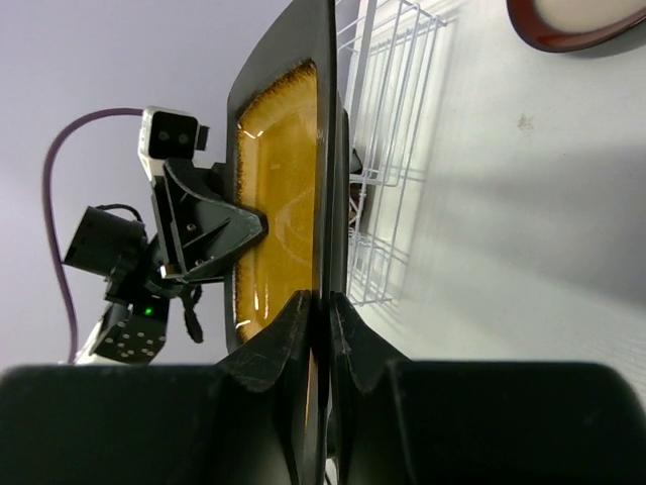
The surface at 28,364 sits 75 centimetres from the camera.
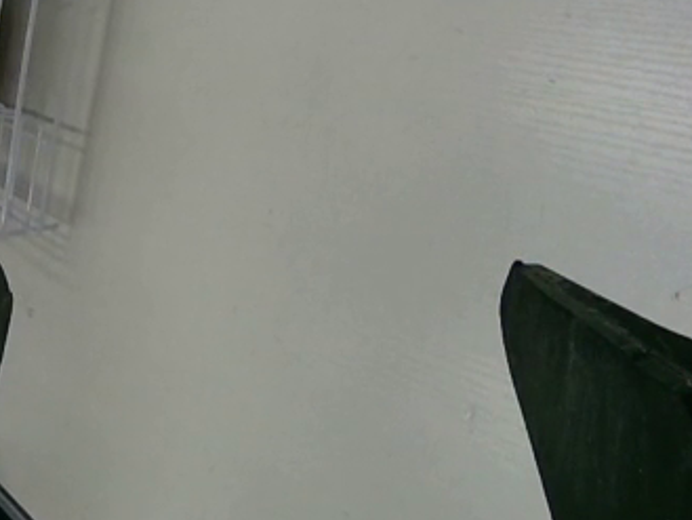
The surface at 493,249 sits 34 centimetres from the camera.
